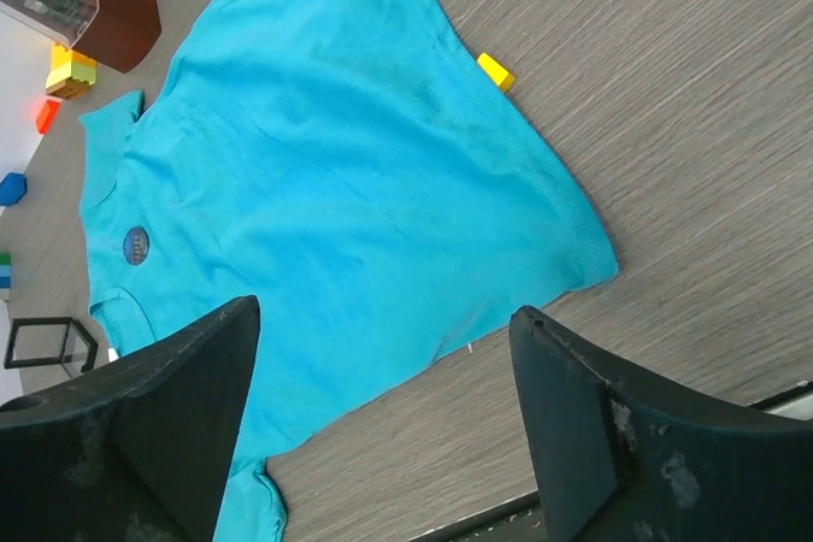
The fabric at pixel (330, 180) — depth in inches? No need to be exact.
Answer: 16
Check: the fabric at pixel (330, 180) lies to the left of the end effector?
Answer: yes
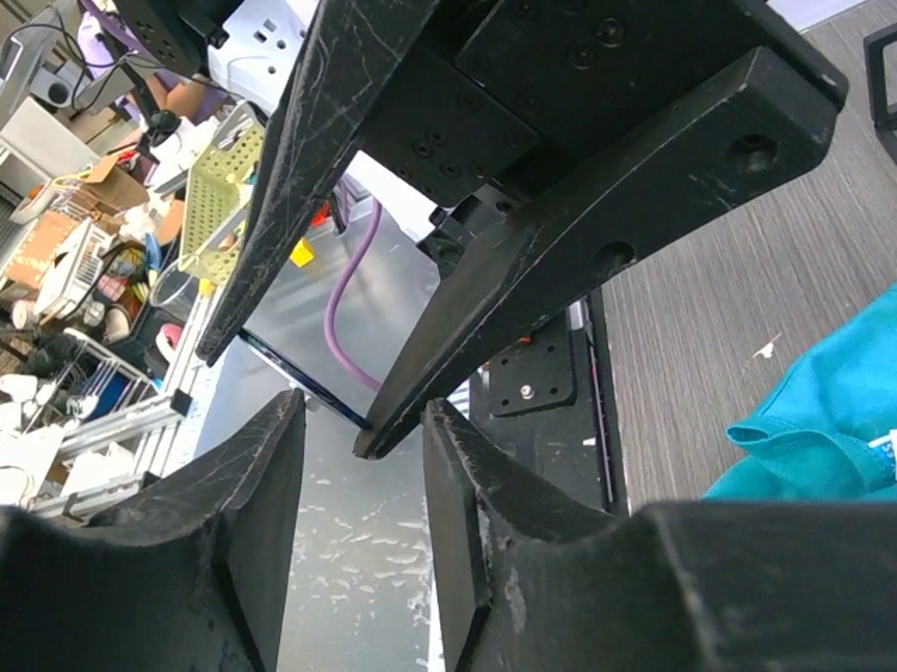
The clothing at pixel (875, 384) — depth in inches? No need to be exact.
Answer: 13
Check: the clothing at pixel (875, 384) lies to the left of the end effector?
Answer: no
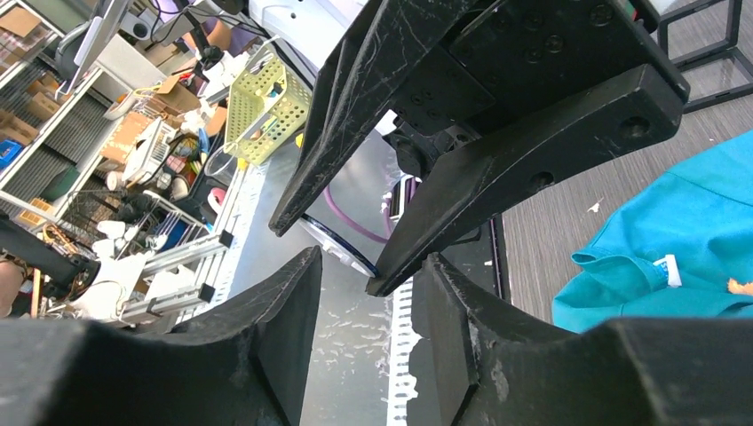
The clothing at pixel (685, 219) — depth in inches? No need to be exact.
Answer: 14
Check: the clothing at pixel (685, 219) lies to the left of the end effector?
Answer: no
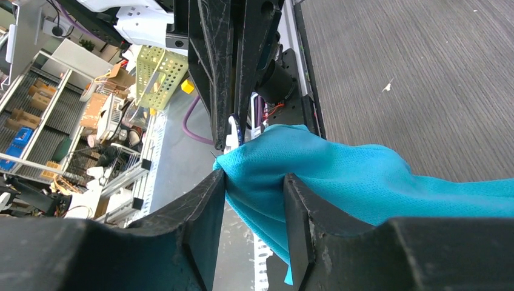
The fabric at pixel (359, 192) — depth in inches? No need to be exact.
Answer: 5
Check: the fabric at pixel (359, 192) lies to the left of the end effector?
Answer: no
